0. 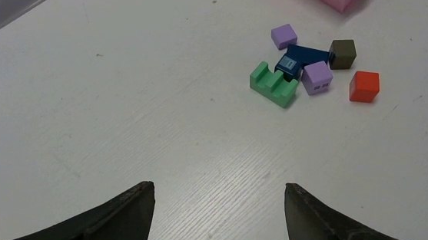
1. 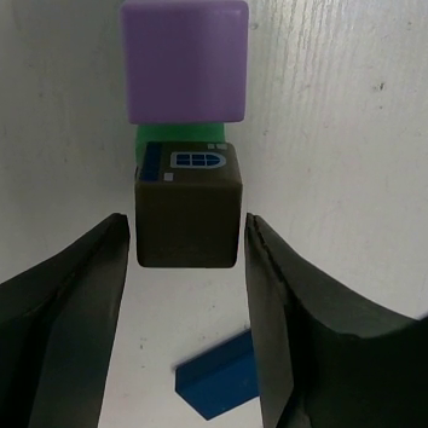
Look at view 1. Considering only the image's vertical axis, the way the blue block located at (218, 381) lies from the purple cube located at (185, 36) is down.
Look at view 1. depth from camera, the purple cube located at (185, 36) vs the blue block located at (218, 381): closer
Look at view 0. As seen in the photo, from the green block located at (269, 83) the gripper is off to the left.
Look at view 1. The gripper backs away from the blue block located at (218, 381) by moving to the left.
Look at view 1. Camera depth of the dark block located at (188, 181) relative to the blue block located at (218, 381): closer.
